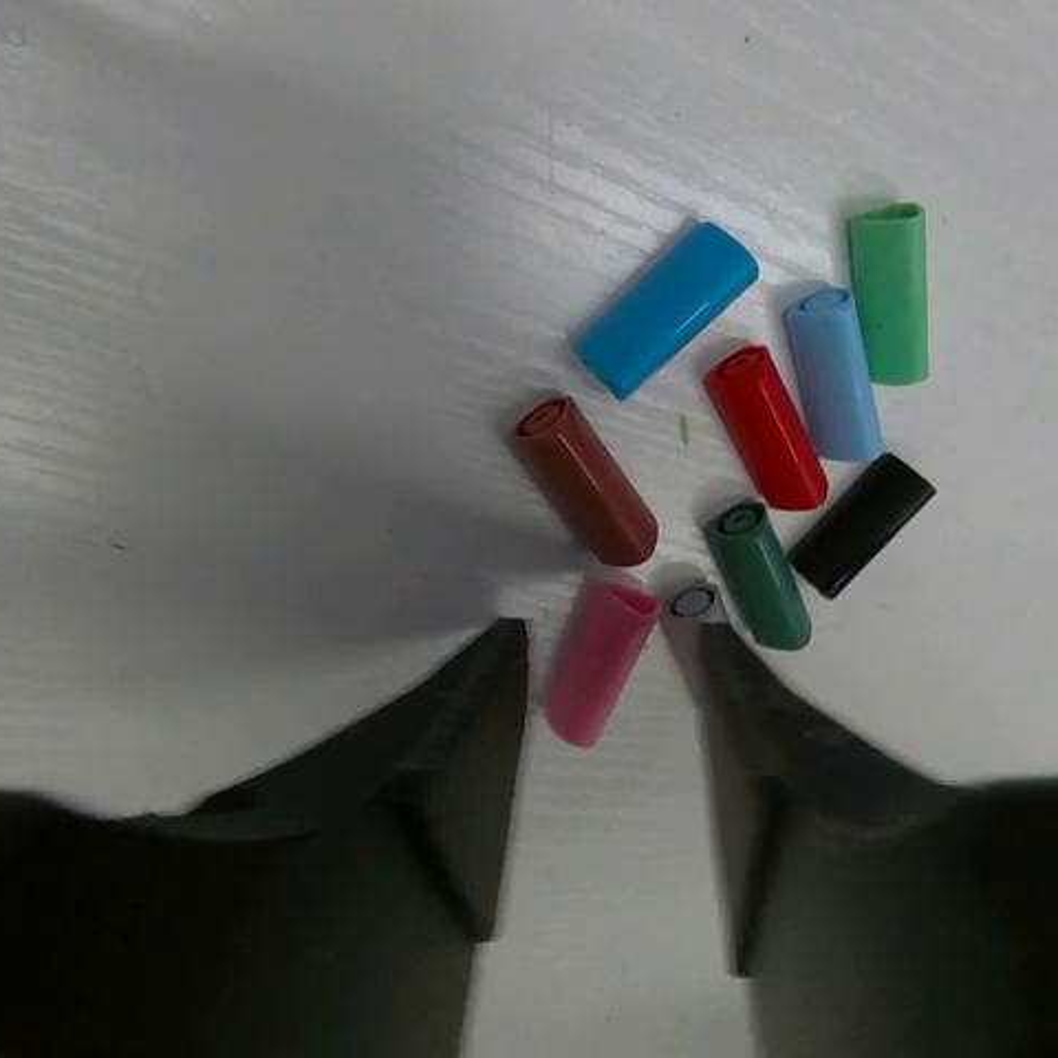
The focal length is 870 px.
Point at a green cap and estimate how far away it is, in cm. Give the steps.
Position in the image: (887, 236)
Endpoints: (886, 208), (891, 384)
Apparent size = sqrt((891 - 886)^2 + (384 - 208)^2) = 176 px
True size ≈ 3.0 cm
Depth = focal length * true size / apparent size = 870 * 3.0 / 176 = 14.8 cm
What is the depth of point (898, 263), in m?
0.146
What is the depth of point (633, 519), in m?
0.147
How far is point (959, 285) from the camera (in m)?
0.163
